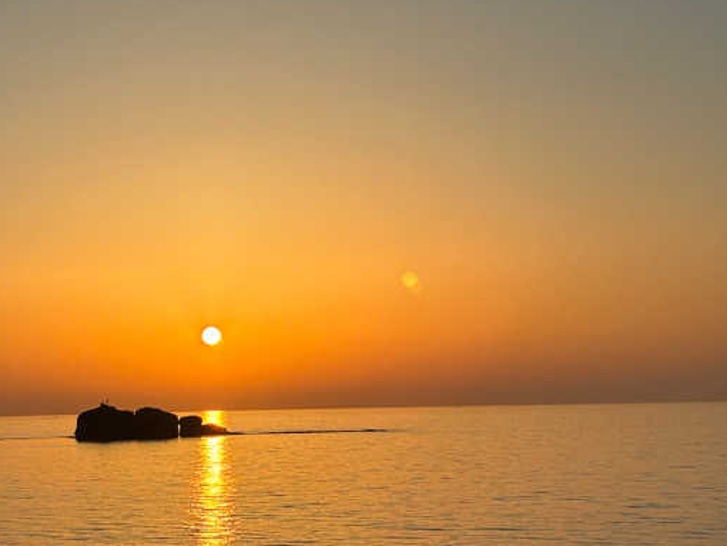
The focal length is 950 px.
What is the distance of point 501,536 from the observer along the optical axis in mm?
62306

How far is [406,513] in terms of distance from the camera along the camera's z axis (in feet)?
252

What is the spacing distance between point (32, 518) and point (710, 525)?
52339 mm

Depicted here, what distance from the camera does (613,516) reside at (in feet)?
242

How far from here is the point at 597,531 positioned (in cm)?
6551

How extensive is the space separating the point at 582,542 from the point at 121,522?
35.6 m

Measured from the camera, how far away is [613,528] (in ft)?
220

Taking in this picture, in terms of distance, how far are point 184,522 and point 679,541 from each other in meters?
36.6

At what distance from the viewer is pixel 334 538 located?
62.2m

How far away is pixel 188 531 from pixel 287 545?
11310 millimetres

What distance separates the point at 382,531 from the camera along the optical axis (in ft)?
217

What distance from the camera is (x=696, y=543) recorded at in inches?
2309

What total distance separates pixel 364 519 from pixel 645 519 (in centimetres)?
2105

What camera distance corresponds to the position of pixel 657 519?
7162 cm

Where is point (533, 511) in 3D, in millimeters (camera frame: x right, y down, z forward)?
(13968, 19641, 78253)

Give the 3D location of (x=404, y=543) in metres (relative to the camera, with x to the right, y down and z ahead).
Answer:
(2.54, 17.11, 59.47)

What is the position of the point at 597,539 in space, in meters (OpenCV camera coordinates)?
(14.99, 17.13, 61.12)
